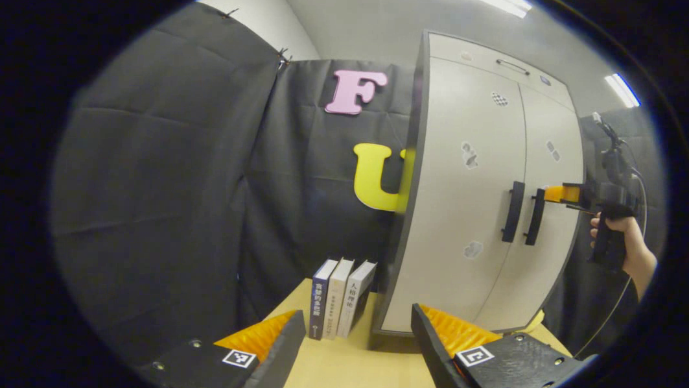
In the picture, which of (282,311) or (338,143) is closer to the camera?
(282,311)

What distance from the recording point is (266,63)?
0.86m

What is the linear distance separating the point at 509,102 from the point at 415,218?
43.4cm

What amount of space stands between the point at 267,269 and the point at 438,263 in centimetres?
84.8

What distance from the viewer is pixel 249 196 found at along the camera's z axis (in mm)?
928

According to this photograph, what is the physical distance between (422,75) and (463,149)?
0.767 feet

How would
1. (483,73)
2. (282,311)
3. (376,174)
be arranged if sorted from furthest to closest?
(376,174)
(282,311)
(483,73)

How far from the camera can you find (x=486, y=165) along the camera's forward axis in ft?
1.25

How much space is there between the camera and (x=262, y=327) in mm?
103

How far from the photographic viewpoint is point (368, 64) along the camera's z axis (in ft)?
3.18

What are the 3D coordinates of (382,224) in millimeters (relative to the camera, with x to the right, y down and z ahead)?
(172, 154, 912)

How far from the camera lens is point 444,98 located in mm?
389

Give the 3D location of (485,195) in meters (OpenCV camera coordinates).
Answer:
(0.311, -0.002, 0.384)

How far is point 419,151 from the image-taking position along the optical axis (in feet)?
1.34

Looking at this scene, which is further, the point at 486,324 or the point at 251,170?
the point at 251,170

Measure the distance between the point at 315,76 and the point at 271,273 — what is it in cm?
119.4

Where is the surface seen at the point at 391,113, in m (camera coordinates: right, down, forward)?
(0.223, -0.452, 0.934)

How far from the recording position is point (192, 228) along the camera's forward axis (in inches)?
24.25

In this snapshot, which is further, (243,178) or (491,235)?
(243,178)

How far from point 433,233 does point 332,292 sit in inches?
12.78

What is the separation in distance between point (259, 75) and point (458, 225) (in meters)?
1.14

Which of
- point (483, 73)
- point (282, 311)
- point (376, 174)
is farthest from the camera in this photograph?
point (376, 174)

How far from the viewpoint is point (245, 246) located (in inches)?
36.47
